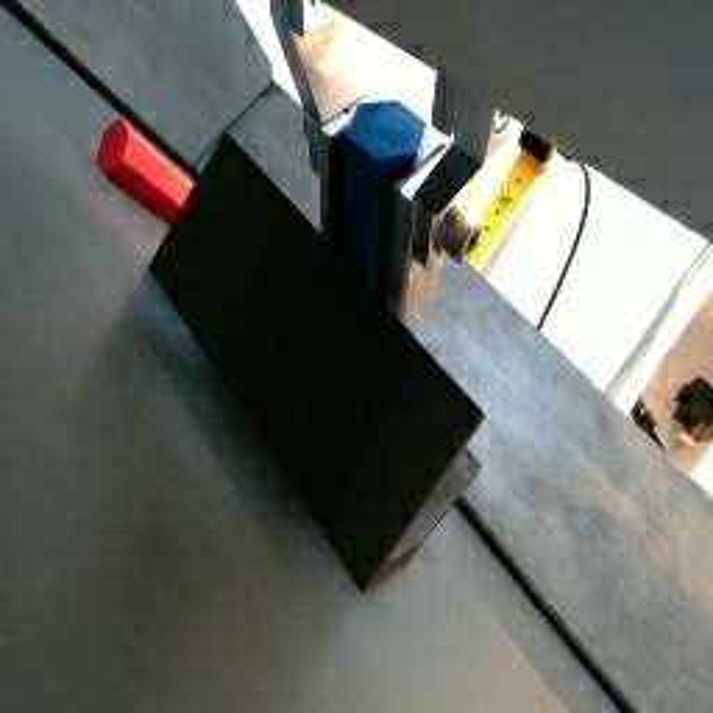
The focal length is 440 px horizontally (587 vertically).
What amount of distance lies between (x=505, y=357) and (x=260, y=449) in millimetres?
343

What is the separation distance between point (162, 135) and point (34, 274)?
0.393 meters

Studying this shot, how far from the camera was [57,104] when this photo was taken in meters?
0.233

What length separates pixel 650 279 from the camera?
0.486 metres

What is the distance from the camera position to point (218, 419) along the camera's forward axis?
123 millimetres

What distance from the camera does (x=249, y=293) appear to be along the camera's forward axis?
146mm

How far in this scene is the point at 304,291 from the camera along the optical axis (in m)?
0.138

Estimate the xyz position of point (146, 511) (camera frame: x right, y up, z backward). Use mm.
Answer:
(-35, -20, -76)

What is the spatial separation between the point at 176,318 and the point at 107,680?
0.371 feet

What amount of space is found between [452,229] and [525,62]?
43 mm

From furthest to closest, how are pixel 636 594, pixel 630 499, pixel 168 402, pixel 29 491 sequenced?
1. pixel 630 499
2. pixel 636 594
3. pixel 168 402
4. pixel 29 491

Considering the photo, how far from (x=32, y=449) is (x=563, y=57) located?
91 millimetres

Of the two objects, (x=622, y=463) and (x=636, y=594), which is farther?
(x=622, y=463)

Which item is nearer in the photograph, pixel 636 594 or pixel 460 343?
pixel 636 594

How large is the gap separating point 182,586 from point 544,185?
0.593 m

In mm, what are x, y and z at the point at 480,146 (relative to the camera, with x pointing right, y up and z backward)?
(30, 36, -99)

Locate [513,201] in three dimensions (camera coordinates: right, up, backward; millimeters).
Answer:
(203, 145, -533)

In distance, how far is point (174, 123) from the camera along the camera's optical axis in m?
0.456

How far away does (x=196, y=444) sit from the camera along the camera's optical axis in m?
0.105

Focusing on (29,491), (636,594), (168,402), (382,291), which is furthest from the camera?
(636,594)

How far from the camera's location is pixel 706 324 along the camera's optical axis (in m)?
4.380

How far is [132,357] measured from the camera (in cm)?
10.9

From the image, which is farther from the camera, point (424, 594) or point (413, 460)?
point (424, 594)
